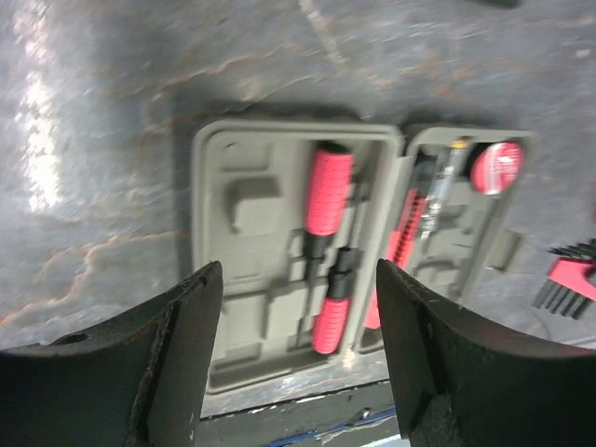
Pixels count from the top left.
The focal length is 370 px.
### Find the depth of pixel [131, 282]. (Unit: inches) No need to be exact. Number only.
9

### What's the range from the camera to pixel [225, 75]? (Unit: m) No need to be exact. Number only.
0.18

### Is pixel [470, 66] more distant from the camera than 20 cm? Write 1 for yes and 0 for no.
1

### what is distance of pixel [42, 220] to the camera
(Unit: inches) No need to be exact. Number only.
7

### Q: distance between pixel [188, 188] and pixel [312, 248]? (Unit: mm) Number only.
87

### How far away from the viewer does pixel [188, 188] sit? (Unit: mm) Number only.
206

